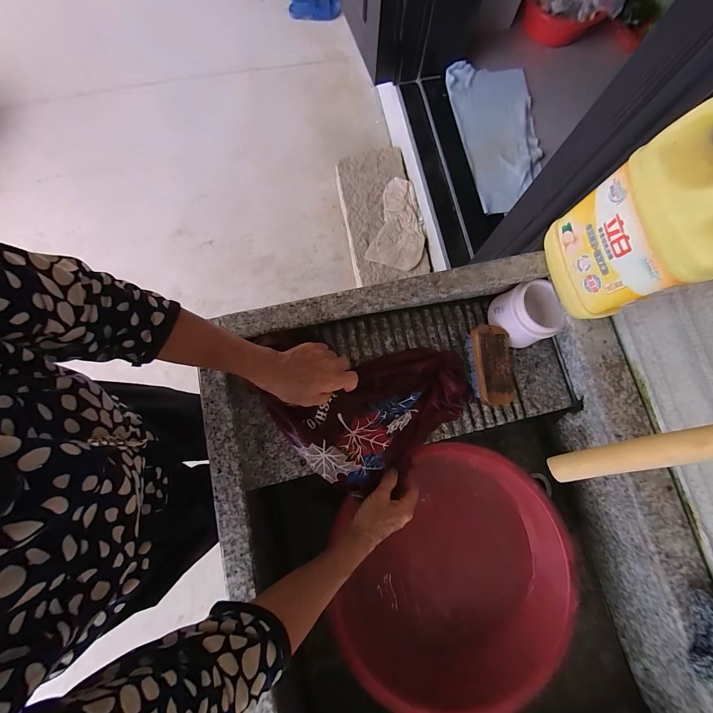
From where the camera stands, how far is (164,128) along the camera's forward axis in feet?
4.76

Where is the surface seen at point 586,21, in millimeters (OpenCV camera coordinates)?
(829, -1209, 1109)

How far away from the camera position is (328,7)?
152.8cm

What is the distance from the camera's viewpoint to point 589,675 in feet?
1.78

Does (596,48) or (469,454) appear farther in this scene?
(596,48)

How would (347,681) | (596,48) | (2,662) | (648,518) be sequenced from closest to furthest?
1. (2,662)
2. (648,518)
3. (347,681)
4. (596,48)

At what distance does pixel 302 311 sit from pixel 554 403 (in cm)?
45.1

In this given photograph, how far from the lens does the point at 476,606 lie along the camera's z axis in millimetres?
499

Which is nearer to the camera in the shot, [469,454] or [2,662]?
[2,662]

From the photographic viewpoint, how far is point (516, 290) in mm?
487

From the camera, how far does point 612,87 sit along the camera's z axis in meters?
0.40

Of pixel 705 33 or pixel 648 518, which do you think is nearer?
pixel 705 33

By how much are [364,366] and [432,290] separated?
0.496 feet

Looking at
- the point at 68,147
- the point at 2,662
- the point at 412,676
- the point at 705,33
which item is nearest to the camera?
the point at 2,662

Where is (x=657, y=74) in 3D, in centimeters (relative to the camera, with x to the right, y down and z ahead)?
(32.8, -30.8, 33.4)

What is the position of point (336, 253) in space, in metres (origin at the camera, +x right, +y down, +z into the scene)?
(-0.082, -0.428, 1.280)

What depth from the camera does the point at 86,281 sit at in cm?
27.4

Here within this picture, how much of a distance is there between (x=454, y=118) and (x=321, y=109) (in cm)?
69.9

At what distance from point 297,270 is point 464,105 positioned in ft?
2.93

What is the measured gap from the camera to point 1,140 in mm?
1334

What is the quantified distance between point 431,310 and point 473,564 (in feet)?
1.44

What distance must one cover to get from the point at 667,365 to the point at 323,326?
459mm

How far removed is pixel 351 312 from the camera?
44.0cm
